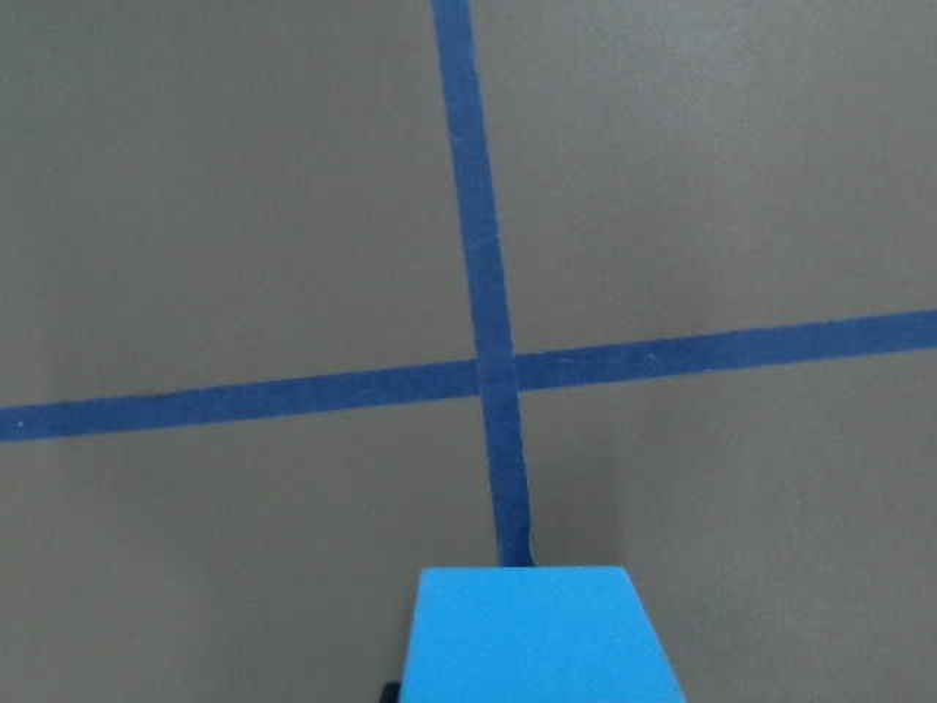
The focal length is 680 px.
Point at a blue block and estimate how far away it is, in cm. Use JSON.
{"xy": [545, 633], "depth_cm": 12.2}
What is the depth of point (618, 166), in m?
0.18
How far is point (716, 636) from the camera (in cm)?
18.0
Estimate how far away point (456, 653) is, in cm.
11.7
